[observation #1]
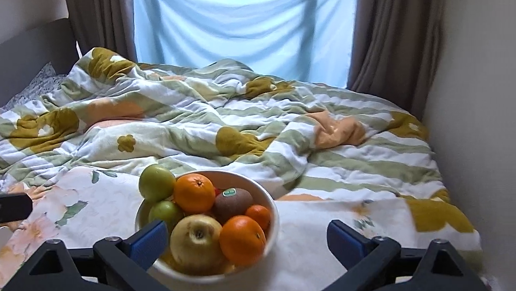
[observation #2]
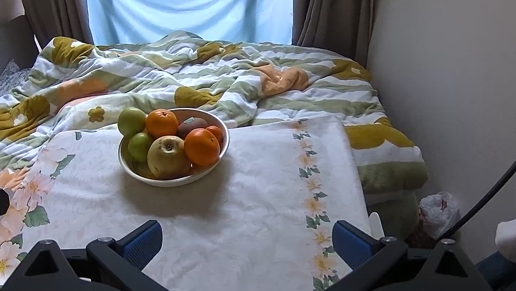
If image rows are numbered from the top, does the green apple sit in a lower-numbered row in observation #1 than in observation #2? no
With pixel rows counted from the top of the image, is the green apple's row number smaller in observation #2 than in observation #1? yes
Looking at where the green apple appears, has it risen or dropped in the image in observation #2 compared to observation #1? risen
